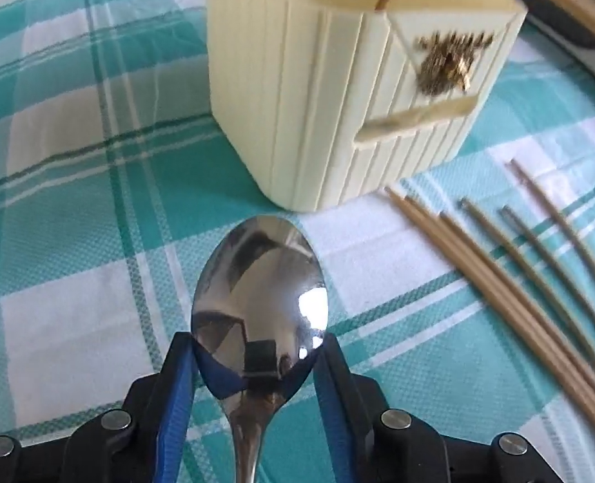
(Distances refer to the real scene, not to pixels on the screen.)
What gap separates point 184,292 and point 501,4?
25.1 cm

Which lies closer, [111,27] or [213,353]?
[213,353]

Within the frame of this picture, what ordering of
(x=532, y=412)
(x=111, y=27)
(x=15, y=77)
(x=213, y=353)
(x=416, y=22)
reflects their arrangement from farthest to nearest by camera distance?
1. (x=111, y=27)
2. (x=15, y=77)
3. (x=532, y=412)
4. (x=416, y=22)
5. (x=213, y=353)

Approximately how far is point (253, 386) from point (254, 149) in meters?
0.15

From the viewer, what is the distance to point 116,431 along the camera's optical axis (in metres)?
0.07

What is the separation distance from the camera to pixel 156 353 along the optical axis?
17.5cm

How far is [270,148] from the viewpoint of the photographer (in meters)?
0.20

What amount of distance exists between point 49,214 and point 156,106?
0.11 metres

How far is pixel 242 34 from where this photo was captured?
17.1 centimetres

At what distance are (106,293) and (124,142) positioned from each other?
0.11 m

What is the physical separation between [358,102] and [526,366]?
0.17 meters

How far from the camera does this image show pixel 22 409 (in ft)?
0.48

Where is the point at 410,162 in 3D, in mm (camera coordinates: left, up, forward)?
(-71, 49, 238)

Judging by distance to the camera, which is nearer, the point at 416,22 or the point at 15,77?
the point at 416,22

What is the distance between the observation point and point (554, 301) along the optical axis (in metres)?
0.22

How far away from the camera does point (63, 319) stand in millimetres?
175

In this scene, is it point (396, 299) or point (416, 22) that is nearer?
point (416, 22)

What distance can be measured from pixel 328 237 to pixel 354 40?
0.12 m

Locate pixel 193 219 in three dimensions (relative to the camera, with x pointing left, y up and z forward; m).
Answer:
(0.058, 0.012, 0.217)

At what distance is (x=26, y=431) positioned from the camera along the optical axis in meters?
0.14

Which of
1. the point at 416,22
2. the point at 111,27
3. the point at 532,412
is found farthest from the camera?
the point at 111,27

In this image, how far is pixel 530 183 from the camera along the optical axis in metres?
0.28

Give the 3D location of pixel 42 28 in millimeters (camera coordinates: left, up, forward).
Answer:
(271, 237, 323)
